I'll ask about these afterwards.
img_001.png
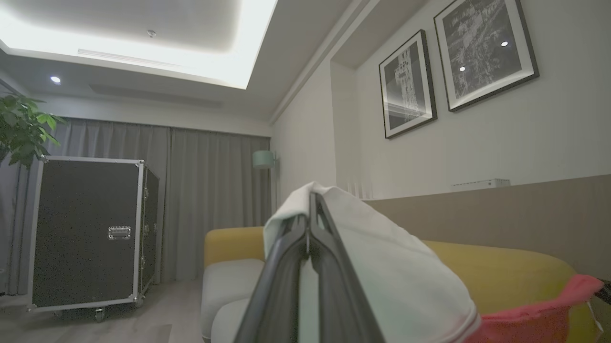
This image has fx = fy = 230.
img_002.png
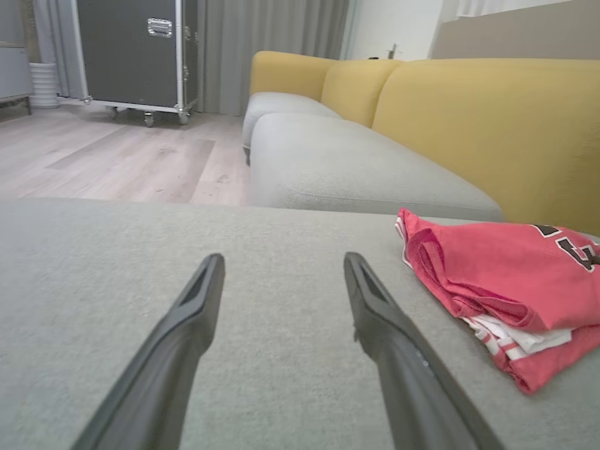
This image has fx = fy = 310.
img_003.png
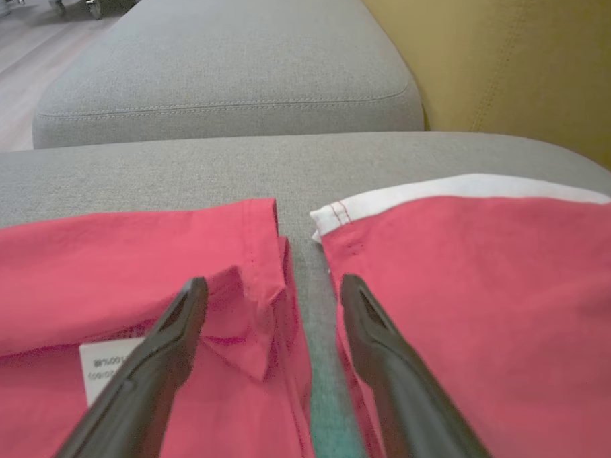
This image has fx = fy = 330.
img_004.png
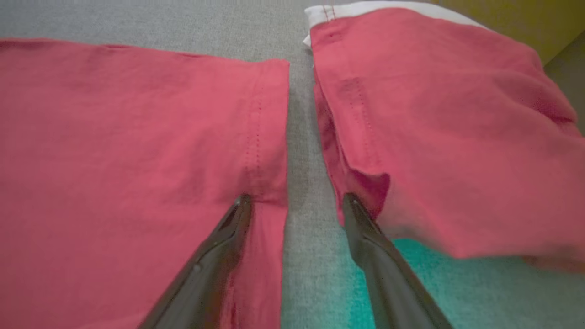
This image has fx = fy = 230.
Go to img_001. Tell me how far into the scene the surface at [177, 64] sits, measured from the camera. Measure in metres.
Approximately 2.58 m.
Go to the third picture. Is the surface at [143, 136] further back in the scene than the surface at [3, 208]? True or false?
True.
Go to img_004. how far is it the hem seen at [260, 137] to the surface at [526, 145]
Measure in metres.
Approximately 0.12 m.
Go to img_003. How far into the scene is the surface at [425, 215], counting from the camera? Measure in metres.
Approximately 0.15 m.
